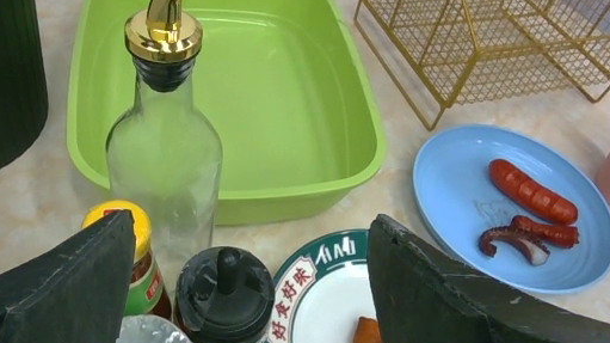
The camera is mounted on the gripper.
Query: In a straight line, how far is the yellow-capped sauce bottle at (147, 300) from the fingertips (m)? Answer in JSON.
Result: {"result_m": 0.149}
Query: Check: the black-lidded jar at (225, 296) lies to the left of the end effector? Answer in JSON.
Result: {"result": true}
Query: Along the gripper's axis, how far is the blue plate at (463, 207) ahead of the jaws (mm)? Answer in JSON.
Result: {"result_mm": 216}
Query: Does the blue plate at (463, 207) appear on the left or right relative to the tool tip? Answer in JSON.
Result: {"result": "right"}
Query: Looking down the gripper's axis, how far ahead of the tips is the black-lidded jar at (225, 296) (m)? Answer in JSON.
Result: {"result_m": 0.056}
